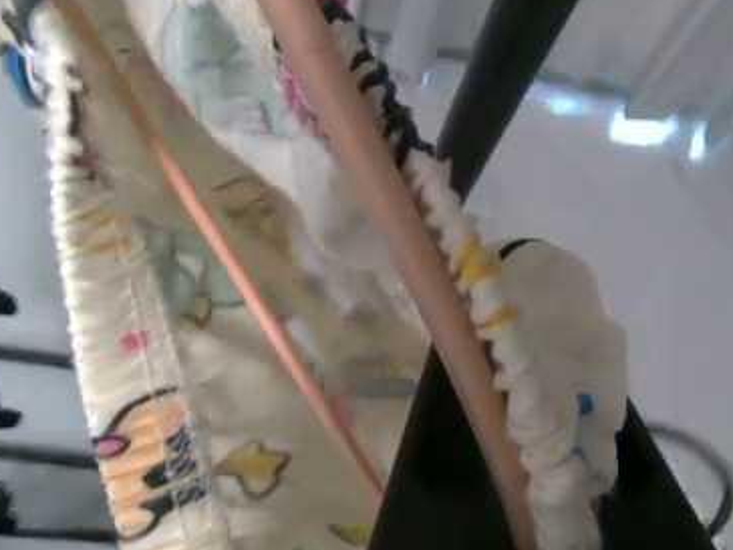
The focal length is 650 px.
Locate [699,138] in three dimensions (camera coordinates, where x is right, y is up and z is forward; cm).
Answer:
(71.8, 29.7, 133.8)

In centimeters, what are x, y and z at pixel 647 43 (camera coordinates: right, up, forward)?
(53.8, 44.4, 120.6)

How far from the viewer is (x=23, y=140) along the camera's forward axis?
47.27 inches

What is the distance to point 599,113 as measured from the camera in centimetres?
135.2

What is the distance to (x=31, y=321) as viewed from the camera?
3.604 ft

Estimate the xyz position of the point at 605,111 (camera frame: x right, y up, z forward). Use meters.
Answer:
(0.509, 0.349, 1.352)

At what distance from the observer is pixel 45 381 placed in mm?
1061

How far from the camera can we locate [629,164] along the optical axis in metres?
1.320

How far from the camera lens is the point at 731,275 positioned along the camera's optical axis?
1.255 meters

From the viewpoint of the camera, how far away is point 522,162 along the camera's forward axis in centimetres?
129.7

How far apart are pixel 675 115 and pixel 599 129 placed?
0.557 ft

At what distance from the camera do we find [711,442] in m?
1.129

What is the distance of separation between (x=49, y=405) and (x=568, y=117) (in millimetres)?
1092

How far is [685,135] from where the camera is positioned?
4.410 feet

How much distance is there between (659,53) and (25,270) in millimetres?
1194

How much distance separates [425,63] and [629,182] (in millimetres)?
479
